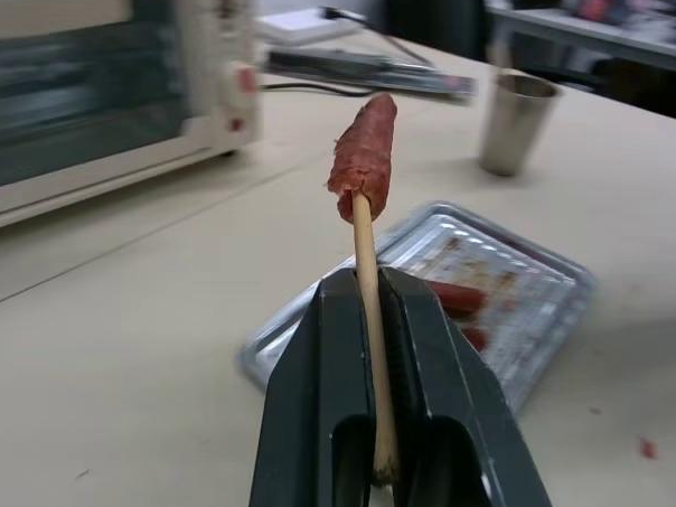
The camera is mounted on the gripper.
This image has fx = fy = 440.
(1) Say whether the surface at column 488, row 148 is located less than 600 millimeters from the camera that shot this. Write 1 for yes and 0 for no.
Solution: 1
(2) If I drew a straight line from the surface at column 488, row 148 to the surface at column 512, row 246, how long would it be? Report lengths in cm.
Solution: 14.7 centimeters
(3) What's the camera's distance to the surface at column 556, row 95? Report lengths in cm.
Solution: 42.5 centimeters
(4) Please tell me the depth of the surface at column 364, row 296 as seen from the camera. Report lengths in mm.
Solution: 89 millimeters
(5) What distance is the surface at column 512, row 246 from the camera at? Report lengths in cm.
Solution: 35.9 centimeters
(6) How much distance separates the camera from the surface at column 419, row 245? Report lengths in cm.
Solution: 35.5 centimeters
